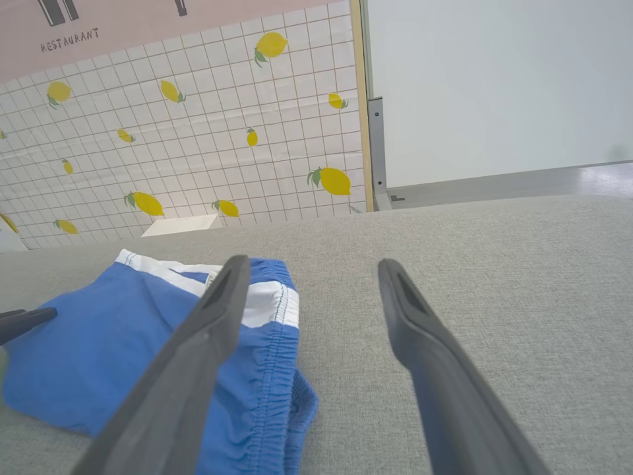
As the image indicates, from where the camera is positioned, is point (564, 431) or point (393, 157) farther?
point (393, 157)

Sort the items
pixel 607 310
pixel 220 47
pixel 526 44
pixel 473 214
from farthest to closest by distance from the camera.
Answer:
pixel 526 44 > pixel 220 47 > pixel 473 214 > pixel 607 310

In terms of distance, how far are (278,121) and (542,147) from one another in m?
0.790

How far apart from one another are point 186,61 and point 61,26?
1.023 feet

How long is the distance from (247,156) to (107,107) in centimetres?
39.3

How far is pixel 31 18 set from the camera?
711mm

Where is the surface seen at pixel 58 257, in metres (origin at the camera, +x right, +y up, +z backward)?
(-0.377, -0.030, -0.450)

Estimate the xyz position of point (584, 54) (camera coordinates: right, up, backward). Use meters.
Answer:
(0.698, 0.477, -0.846)

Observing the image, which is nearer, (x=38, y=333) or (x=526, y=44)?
(x=38, y=333)

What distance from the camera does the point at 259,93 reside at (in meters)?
0.797

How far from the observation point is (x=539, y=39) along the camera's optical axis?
2.739 feet

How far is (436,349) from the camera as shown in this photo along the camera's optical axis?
74 millimetres

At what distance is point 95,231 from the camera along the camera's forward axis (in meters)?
1.063

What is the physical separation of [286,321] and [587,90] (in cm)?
112.9

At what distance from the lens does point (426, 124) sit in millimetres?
969

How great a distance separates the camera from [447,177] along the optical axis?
3.480ft

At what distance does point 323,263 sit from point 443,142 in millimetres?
820

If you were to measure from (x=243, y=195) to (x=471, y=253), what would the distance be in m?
0.745

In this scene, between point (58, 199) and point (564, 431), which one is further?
point (58, 199)

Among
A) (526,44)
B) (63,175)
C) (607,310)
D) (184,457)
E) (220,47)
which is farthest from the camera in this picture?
(63,175)

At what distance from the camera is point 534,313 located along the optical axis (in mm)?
251

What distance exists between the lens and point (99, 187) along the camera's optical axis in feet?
3.173

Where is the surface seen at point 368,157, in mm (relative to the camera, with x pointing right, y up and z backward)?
(139, 213, -873)
